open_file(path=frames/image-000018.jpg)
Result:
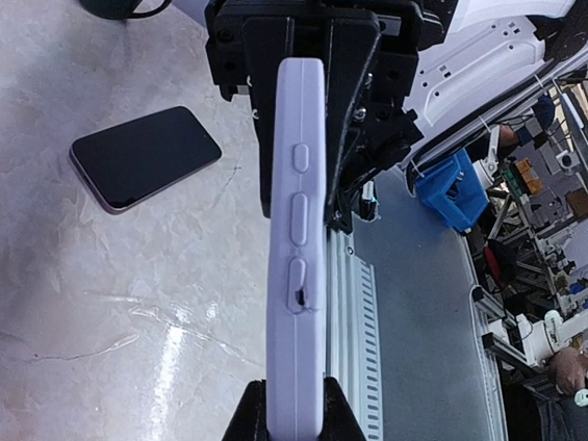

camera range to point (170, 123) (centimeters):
33
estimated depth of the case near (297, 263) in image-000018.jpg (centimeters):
7
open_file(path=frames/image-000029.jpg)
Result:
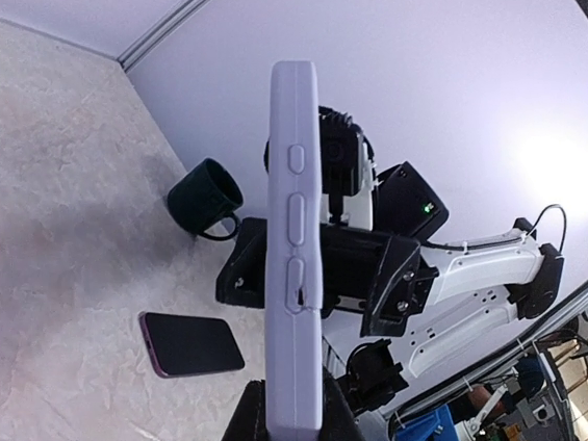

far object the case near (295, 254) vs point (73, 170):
point (73, 170)
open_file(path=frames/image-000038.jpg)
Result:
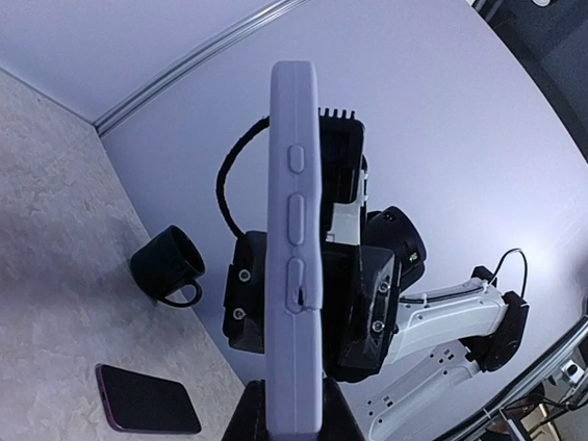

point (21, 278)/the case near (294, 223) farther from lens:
point (21, 278)
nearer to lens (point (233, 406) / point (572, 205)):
point (233, 406)
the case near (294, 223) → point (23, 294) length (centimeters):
32
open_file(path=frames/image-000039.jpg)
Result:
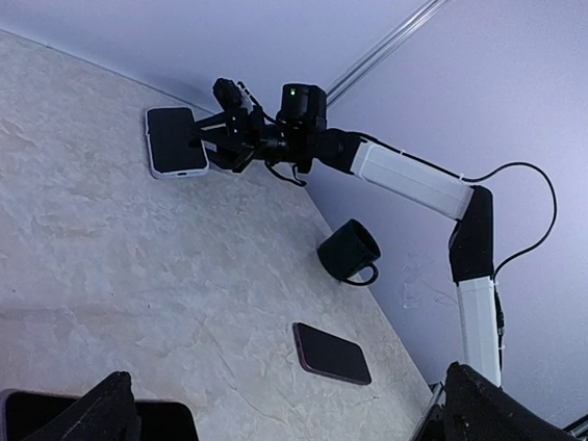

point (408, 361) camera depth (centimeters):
68
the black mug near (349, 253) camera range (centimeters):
64
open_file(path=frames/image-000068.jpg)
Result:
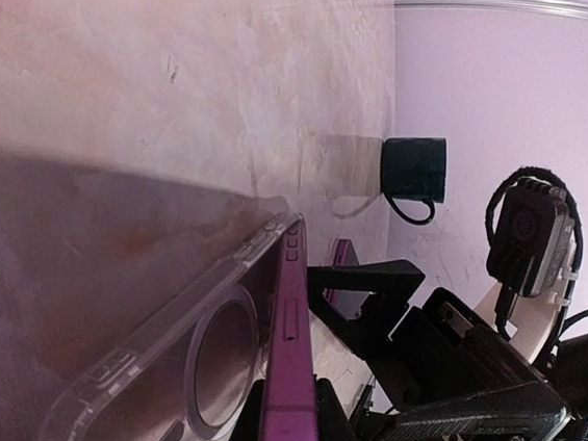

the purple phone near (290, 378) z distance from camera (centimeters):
7
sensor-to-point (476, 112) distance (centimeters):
61
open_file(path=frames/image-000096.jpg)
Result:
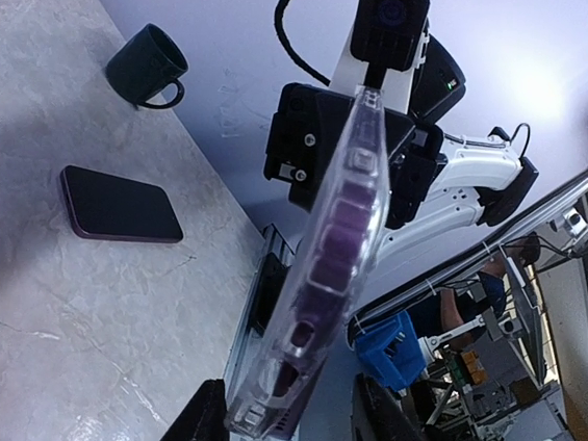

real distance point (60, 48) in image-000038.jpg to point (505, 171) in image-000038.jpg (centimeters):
91
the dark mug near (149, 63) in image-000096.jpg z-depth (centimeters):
42
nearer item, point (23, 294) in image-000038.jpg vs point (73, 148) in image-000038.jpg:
point (23, 294) in image-000038.jpg
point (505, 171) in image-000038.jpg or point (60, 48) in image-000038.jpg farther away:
point (505, 171) in image-000038.jpg
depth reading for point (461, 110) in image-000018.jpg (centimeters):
66
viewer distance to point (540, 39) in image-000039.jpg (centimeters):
66
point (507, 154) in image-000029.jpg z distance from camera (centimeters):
64
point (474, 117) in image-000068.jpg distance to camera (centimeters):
61
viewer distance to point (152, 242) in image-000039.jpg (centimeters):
37
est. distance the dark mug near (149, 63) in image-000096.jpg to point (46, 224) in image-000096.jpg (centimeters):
28
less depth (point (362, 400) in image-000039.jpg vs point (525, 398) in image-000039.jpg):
point (362, 400) in image-000039.jpg
